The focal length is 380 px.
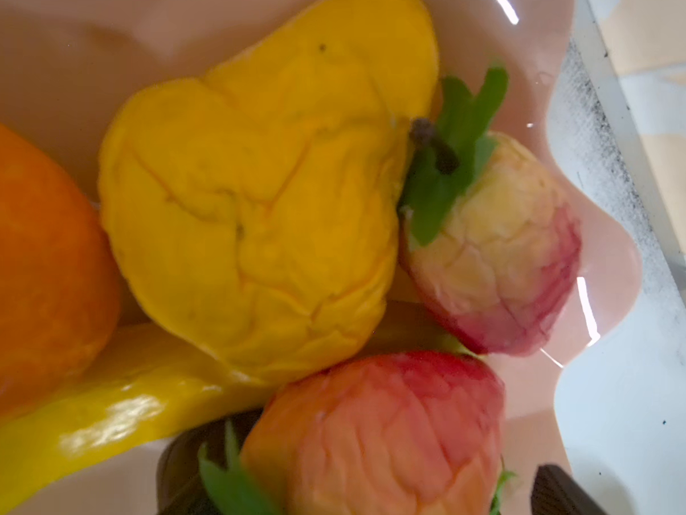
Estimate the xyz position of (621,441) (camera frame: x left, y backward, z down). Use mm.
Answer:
(-227, -282, 140)

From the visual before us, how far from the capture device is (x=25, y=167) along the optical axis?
7.6 centimetres

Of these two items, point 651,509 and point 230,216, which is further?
point 651,509

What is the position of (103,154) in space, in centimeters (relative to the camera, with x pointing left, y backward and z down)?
(4.4, -7.7, -1.8)

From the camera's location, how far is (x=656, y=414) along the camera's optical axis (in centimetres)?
29.5

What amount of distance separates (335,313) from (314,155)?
30mm

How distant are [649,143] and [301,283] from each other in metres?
0.264

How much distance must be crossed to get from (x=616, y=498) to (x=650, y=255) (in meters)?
0.211

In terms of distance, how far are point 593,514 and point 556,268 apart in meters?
0.047

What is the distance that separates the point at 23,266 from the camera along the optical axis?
0.071 meters

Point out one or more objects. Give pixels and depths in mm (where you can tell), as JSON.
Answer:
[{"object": "reddish strawberry", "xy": [372, 450]}, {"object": "paler strawberry", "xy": [496, 247], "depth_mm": 81}, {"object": "banana", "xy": [78, 418]}, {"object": "crumpled yellow fruit", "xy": [268, 213], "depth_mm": 74}]

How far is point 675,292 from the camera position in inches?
10.23

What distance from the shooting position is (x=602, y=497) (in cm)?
29.1

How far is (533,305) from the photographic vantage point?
84mm

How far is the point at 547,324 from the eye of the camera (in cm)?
8.8

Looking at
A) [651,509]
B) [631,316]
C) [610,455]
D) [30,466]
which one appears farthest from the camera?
[651,509]

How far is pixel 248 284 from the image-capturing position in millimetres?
76

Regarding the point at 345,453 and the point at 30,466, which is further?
the point at 30,466
